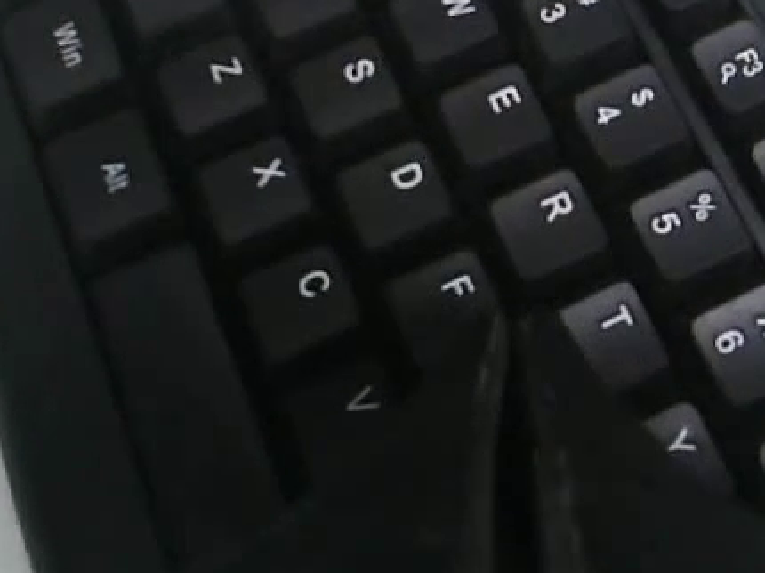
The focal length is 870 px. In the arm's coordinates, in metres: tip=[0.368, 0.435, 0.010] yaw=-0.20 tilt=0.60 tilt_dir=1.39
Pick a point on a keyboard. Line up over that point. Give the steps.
Keyboard: pixel (322, 79)
Going straight down, the gripper lands at: (508, 421)
Error right in the image ≈ -0.030 m
Error up in the image ≈ 0.051 m
Image right, in the arm's axes = (cos(yaw), sin(yaw)) = (cos(-0.20), sin(-0.20)) = (0.980, -0.199)
Image up, in the arm's axes = (-sin(yaw), cos(yaw)) = (0.199, 0.980)
Move = error right · image right + error up · image up = -0.030 · (0.980, -0.199) + 0.051 · (0.199, 0.980) = (-0.019, 0.056) m
Target = tip + move = (0.368, 0.435) + (-0.019, 0.056) = (0.349, 0.491) m
Length of the move = √((-0.019)² + 0.056²) = 0.059 m
Lined up before the move (within 0.02 m)? 0.059 ≥ 0.02, so no
